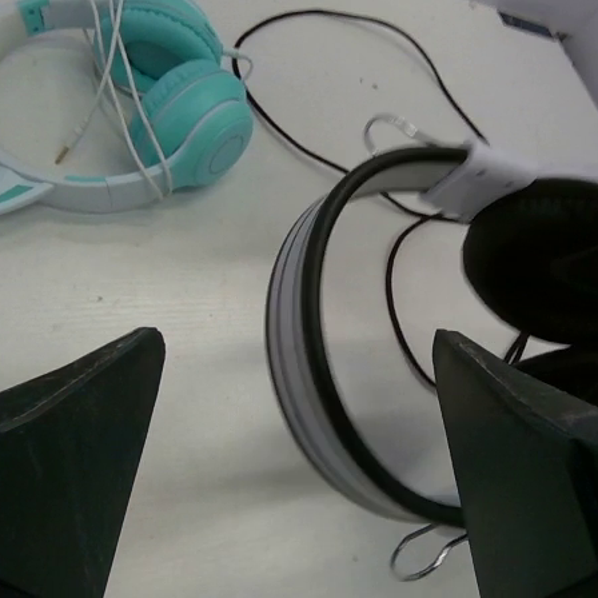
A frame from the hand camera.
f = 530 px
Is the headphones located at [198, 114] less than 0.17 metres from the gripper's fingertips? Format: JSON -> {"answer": false}
